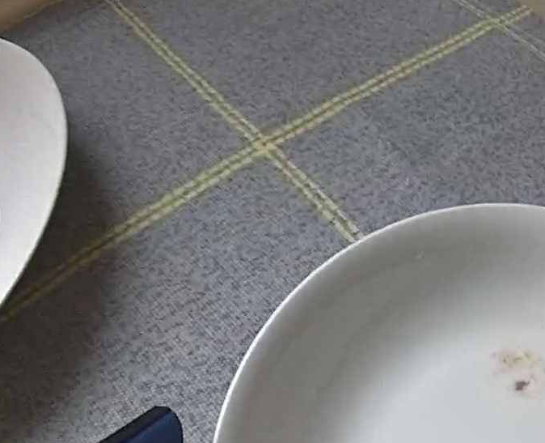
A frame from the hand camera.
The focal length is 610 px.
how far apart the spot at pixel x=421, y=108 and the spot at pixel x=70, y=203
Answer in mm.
151 mm
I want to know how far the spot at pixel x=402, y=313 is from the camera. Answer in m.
0.180 m
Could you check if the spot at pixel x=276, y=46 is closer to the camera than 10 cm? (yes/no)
No
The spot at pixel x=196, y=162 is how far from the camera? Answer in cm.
23.6 cm
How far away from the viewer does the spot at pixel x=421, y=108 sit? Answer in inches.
10.0 in
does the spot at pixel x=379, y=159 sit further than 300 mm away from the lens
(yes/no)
No
